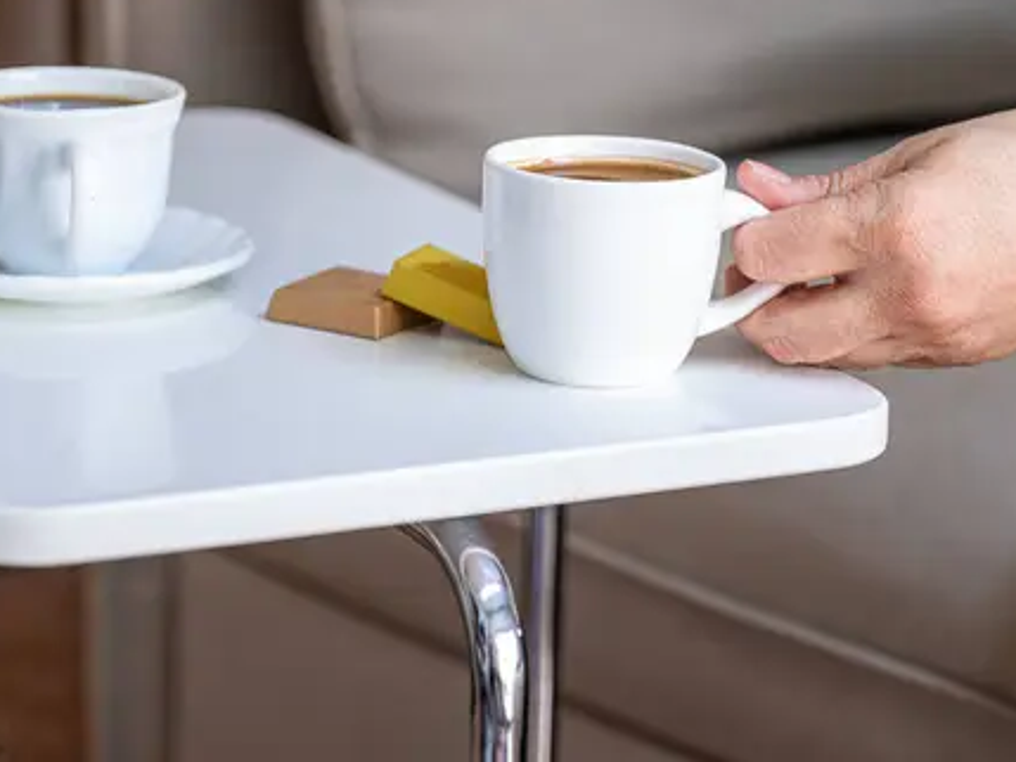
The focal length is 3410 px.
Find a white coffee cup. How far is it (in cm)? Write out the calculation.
Location: (607, 261)
Edge pixels: (484, 240), (782, 287)
Apparent span = sqrt((782 - 484)^2 + (287 - 240)^2) = 302 px
True span ≈ 10.1 cm
Distance = focal length * true span / apparent span = 3410 * 10.1 / 302 = 114.0 cm
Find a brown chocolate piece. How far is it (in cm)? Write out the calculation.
Location: (342, 306)
Edge pixels: (271, 296), (432, 320)
Apparent span = sqrt((432 - 271)^2 + (320 - 296)^2) = 163 px
True span ≈ 5.8 cm
Distance = focal length * true span / apparent span = 3410 * 5.8 / 163 = 121.3 cm
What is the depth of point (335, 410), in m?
1.13
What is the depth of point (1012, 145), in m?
1.23
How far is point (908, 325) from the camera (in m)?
1.19
